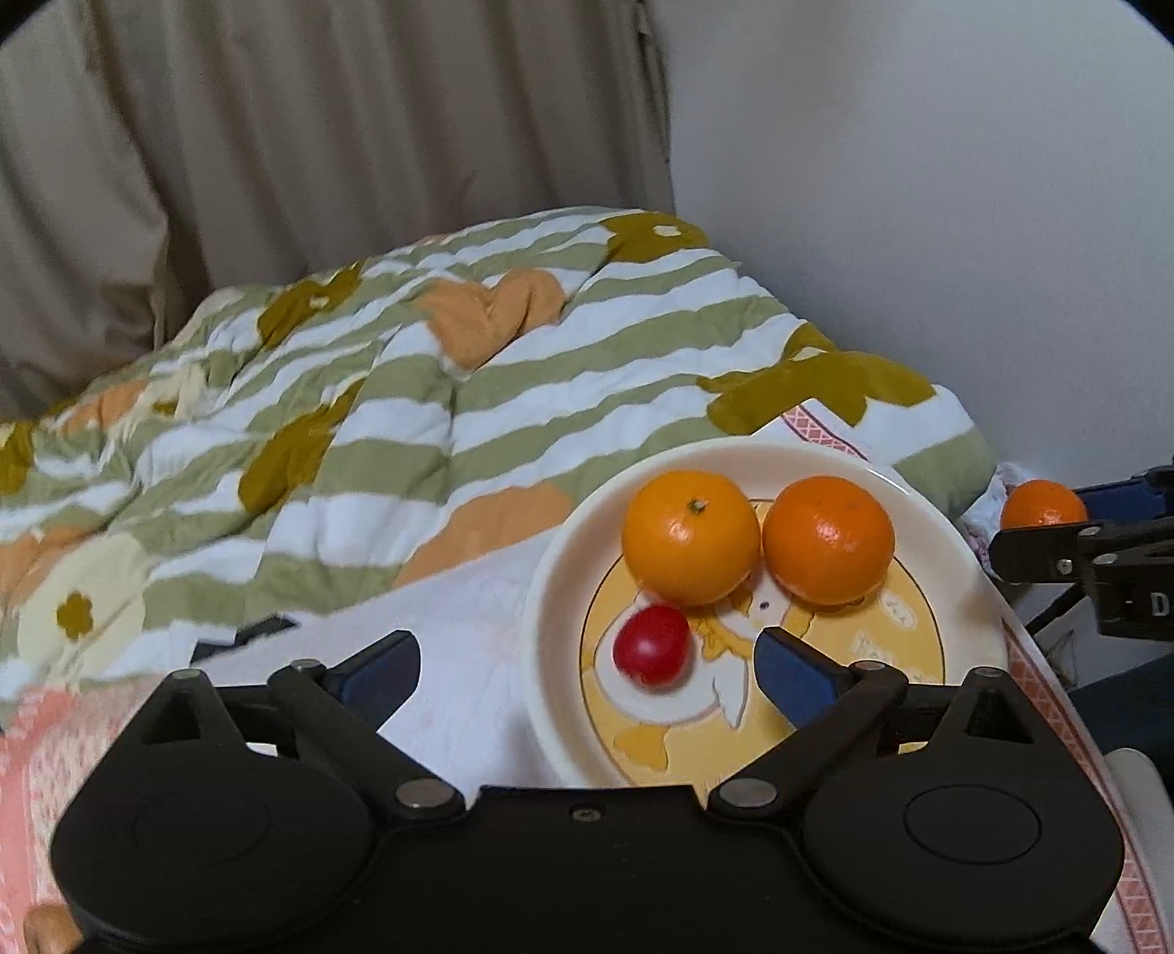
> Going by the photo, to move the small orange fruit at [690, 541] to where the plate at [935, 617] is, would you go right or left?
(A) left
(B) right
(B)
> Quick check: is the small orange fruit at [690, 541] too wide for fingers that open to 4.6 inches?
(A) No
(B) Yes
(A)
